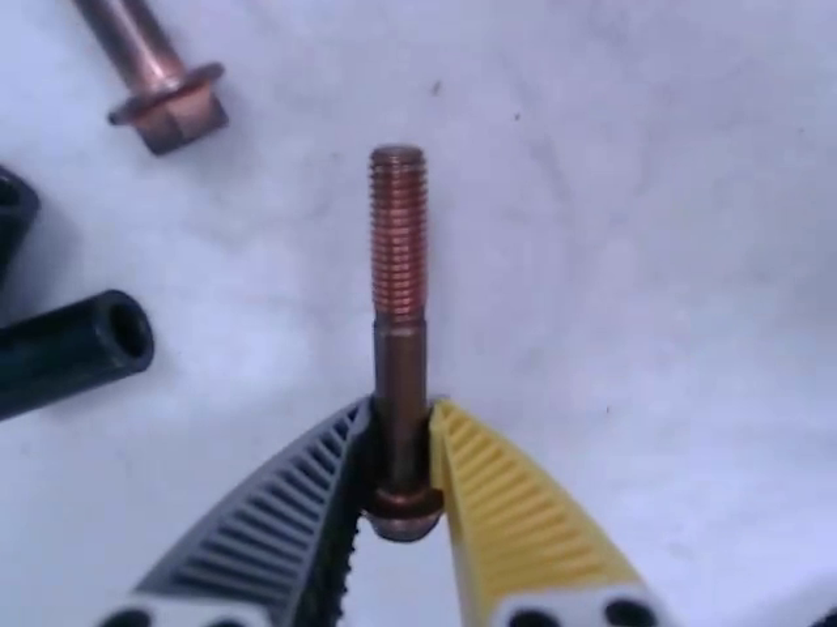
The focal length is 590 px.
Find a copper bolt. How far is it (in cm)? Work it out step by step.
Location: (406, 510)
Opposite edges: (403, 541), (408, 147)
Size in the image = sqrt((408 - 403)^2 + (541 - 147)^2) = 394 px
Physical size ≈ 7.6 cm
Depth = focal length * physical size / size in the image = 590 * 7.6 / 394 = 11.4 cm
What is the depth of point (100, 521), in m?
0.158
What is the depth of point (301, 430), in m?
0.150
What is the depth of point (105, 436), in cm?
14.5
